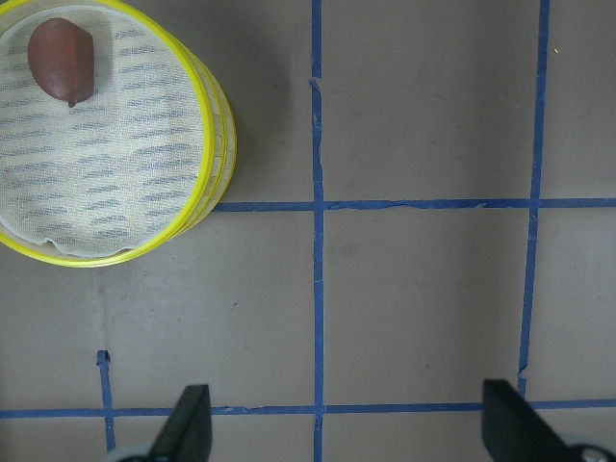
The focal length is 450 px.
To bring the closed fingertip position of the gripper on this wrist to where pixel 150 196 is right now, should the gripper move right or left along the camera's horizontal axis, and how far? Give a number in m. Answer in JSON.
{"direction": "left", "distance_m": 0.153}

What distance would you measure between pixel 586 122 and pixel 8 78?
56.2cm

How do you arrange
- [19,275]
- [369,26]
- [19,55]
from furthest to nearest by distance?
1. [19,275]
2. [369,26]
3. [19,55]

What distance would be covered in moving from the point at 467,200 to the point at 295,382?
283mm

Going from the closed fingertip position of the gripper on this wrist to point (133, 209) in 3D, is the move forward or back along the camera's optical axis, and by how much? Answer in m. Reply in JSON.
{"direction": "forward", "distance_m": 0.239}

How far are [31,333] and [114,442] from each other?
159 millimetres

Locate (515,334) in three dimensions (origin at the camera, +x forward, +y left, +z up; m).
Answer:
(0.513, -0.235, -0.119)

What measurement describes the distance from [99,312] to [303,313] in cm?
22.9

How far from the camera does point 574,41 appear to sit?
0.464 meters

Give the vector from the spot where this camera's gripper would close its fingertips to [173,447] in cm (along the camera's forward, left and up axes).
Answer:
(-5.0, 4.5, 0.4)

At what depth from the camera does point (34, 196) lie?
39.5 cm

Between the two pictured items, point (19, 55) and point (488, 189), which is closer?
point (19, 55)

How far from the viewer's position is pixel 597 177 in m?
0.486

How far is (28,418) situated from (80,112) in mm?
374

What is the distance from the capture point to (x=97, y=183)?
396mm

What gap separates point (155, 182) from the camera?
39.6cm

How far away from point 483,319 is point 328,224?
208 mm

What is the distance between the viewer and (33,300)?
0.500 m

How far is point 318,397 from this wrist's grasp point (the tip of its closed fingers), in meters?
0.386

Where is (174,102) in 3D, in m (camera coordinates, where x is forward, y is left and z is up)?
(0.384, 0.116, 0.110)

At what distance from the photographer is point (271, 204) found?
487 millimetres

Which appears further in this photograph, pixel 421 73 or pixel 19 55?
pixel 421 73

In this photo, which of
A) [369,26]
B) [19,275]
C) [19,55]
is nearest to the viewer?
[19,55]

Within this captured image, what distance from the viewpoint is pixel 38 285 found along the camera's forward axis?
49.8 cm

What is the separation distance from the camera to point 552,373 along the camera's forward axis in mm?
520

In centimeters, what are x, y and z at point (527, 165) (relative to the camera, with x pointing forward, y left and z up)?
(48.3, -23.5, 7.1)

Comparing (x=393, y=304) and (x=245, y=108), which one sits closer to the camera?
(x=245, y=108)
